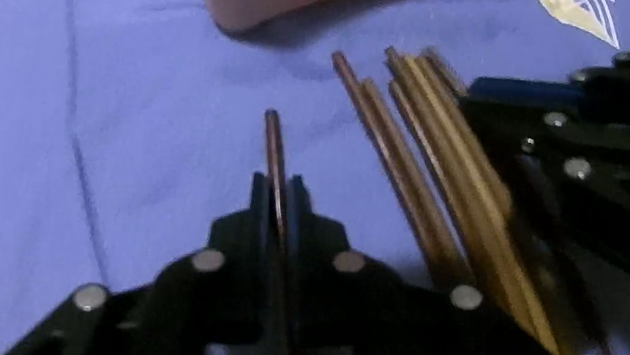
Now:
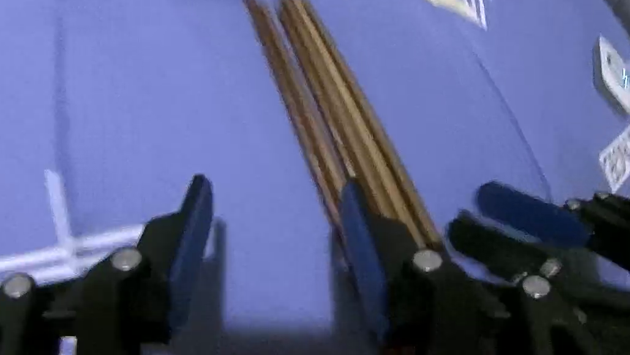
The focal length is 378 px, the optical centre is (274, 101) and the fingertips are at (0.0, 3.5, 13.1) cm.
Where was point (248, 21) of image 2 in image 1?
[345, 100]
